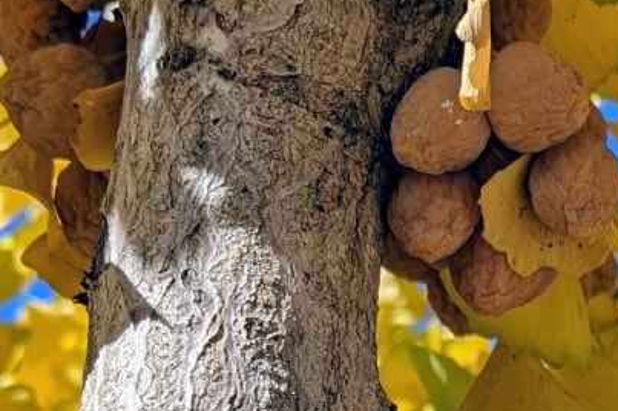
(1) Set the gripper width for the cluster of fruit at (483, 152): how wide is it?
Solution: 5.2 centimeters.
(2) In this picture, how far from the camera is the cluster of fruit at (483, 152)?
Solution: 52.5 centimeters.
